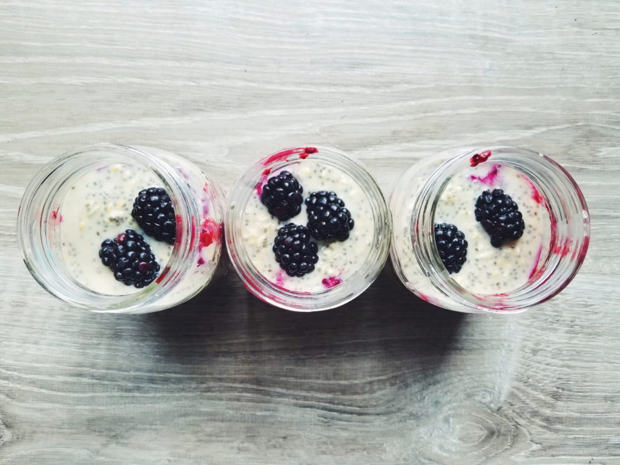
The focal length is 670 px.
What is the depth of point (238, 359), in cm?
32.1
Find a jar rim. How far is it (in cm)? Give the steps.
Position in the image: (54, 194)
Edges: (17, 216), (195, 238)
Span in the image = √((195 − 17)² + (238 − 216)²) = 179 px
Actual span ≈ 7.2 cm
Distance = focal length × actual span / span in the image = 670 × 7.2 / 179 = 26.9 cm
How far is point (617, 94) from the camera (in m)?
0.329
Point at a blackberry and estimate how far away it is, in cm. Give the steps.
Position in the image: (129, 259)
Edges: (106, 238), (152, 280)
Span in the image = √((152 − 106)² + (280 − 238)²) = 62 px
Actual span ≈ 2.5 cm
Distance = focal length × actual span / span in the image = 670 × 2.5 / 62 = 27.0 cm
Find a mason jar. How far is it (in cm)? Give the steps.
Position in the image: (106, 212)
Edges: (17, 224), (222, 231)
Span in the image = √((222 − 17)² + (231 − 224)²) = 205 px
Actual span ≈ 8.6 cm
Distance = focal length × actual span / span in the image = 670 × 8.6 / 205 = 28.1 cm
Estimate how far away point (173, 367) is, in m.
0.322
